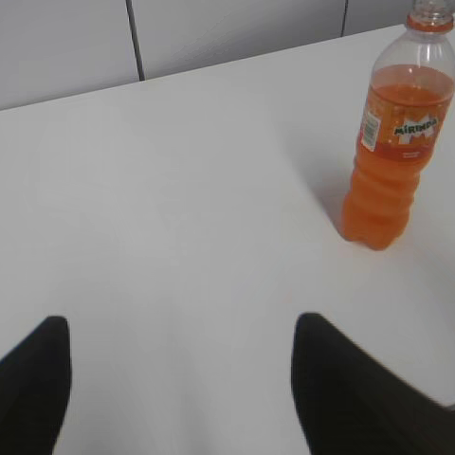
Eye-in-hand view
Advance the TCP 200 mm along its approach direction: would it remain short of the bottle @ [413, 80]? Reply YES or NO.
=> YES.
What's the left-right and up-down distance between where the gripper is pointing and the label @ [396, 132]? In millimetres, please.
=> 172 mm to the right, then 2 mm up.
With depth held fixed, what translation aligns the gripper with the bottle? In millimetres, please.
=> 173 mm to the right, then 42 mm up.
